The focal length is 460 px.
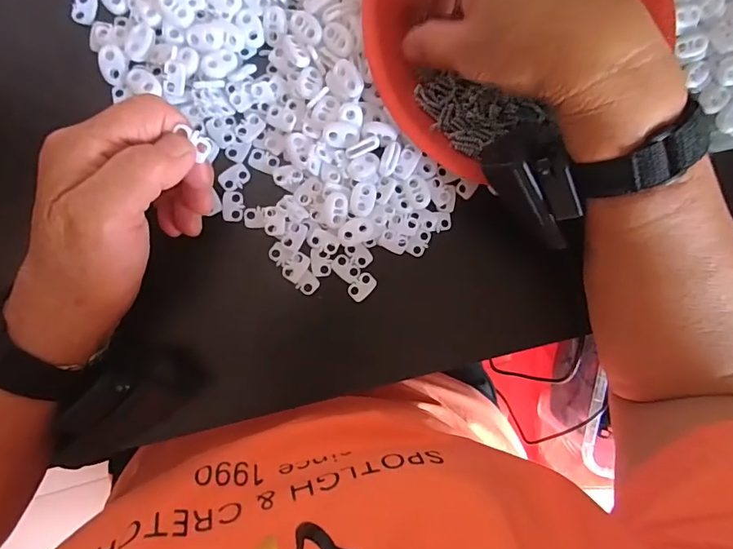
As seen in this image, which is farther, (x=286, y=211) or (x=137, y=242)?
(x=286, y=211)

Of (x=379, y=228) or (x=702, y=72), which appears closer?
(x=379, y=228)

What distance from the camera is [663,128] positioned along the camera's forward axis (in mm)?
215

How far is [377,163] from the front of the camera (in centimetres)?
29.1

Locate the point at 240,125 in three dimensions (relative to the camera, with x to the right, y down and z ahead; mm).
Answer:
(-79, -92, 287)

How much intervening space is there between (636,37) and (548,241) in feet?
0.36

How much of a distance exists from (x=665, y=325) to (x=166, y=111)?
279 millimetres

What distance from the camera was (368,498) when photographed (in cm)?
21.2

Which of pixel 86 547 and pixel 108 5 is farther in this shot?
pixel 108 5

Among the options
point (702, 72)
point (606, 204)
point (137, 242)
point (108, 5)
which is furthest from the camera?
point (702, 72)

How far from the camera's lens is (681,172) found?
0.22 m

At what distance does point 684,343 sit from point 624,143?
0.12 metres

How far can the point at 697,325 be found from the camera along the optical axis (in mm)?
244

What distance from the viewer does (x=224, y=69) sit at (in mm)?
283

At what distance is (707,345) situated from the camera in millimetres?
244

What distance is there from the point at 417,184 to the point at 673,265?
0.483 ft

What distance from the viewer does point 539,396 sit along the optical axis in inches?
23.88

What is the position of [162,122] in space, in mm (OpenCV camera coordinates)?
(-92, -68, 209)

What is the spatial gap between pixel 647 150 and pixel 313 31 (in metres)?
0.20

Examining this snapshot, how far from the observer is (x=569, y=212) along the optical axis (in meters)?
0.25

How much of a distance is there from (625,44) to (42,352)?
0.29 m

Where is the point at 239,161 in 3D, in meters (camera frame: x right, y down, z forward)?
(-0.080, -0.070, 0.288)

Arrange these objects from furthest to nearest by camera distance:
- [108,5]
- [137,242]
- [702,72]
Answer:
[702,72] → [108,5] → [137,242]
